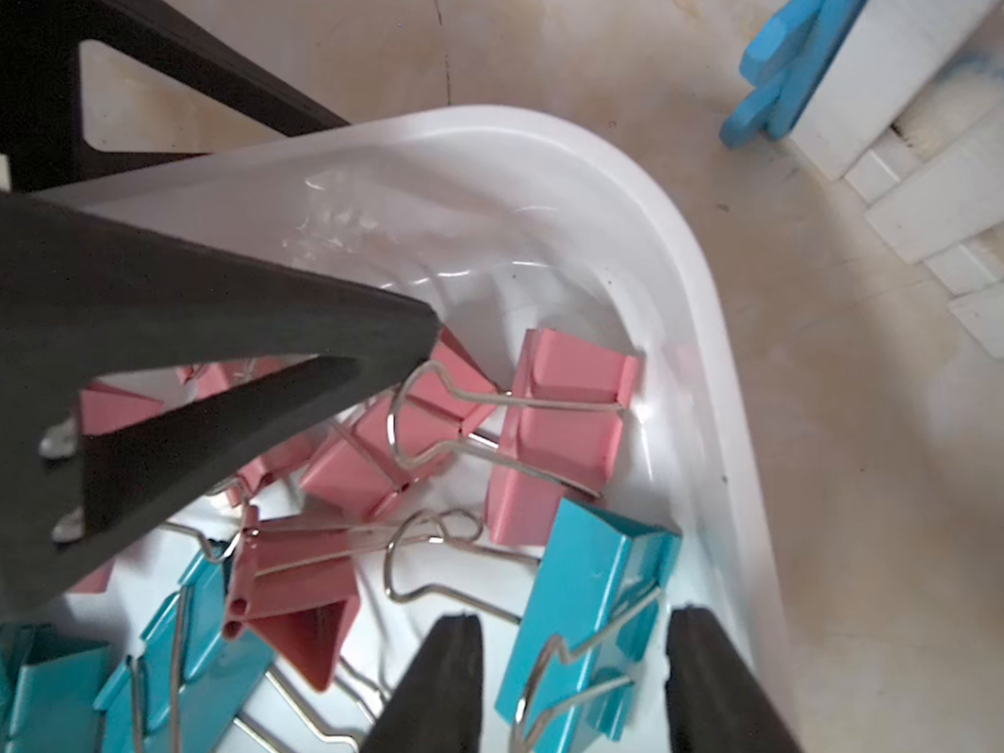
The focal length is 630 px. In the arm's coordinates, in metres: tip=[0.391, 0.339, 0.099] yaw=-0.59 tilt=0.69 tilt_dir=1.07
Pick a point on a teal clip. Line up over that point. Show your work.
Teal clip: at (606, 564)
Going straight down, the gripper lands at: (584, 593)
Error right in the image ≈ 0.004 m
Error up in the image ≈ 0.006 m
Image right, in the arm's axes = (cos(yaw), sin(yaw)) = (cos(-0.59), sin(-0.59)) = (0.831, -0.556)
Image up, in the arm's axes = (-sin(yaw), cos(yaw)) = (0.556, 0.831)
Move = error right × image right + error up × image up = 0.004 × (0.831, -0.556) + 0.006 × (0.556, 0.831) = (0.007, 0.003) m
New position = tip + move = (0.391, 0.339) + (0.007, 0.003) = (0.398, 0.342) m
Length of the move = √(0.007² + 0.003²) = 0.008 m
Lined up before the move (within 0.02 m)? 0.008 < 0.02, so yes
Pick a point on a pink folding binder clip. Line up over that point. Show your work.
Pink folding binder clip: at (292, 599)
Going straight down, the gripper lands at: (584, 593)
Error right in the image ≈ -0.066 m
Error up in the image ≈ -0.001 m
Image right, in the arm's axes = (cos(yaw), sin(yaw)) = (cos(-0.59), sin(-0.59)) = (0.831, -0.556)
Image up, in the arm's axes = (-sin(yaw), cos(yaw)) = (0.556, 0.831)
Move = error right × image right + error up × image up = -0.066 × (0.831, -0.556) + (-0.001) × (0.556, 0.831) = (-0.055, 0.036) m
New position = tip + move = (0.391, 0.339) + (-0.055, 0.036) = (0.336, 0.375) m
Length of the move = √((-0.055)² + 0.036²) = 0.066 m
Lined up before the move (within 0.02 m)? 0.066 ≥ 0.02, so no
